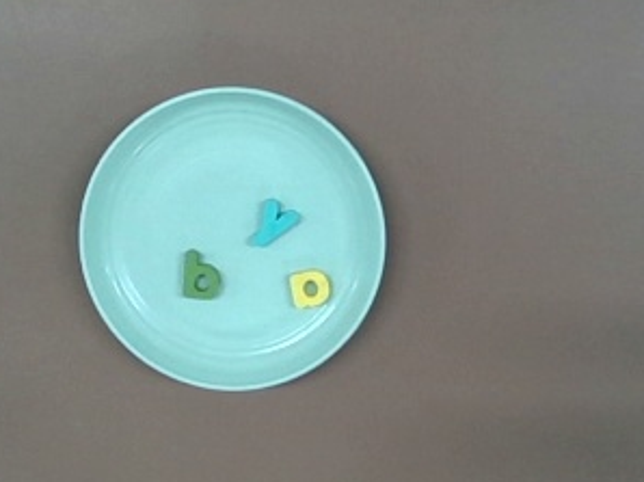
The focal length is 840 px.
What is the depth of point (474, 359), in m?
0.575
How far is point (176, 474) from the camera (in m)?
0.598
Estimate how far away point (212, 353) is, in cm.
57.1
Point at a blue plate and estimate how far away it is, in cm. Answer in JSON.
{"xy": [230, 219], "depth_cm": 55.9}
